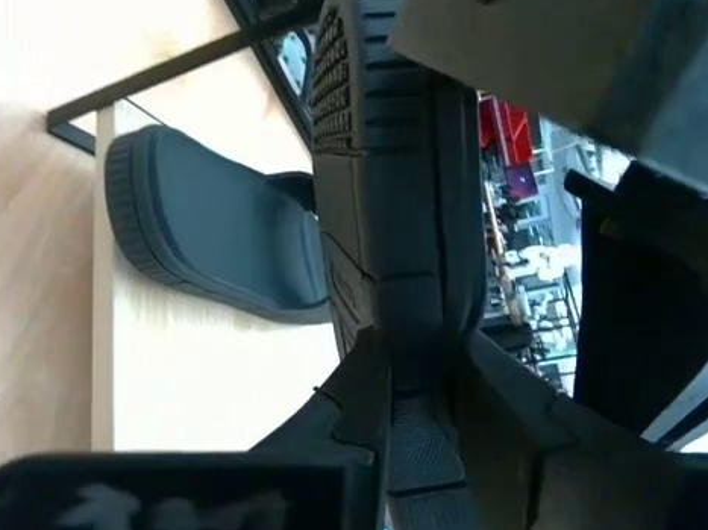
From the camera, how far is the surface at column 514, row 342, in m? 3.971 m
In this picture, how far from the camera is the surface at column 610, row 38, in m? 0.040 m
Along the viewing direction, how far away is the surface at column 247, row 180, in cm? 29.0 cm
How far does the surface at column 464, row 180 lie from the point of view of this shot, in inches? 3.7 in
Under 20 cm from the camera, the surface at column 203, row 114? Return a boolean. false
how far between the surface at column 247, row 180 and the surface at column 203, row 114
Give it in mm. 147 mm
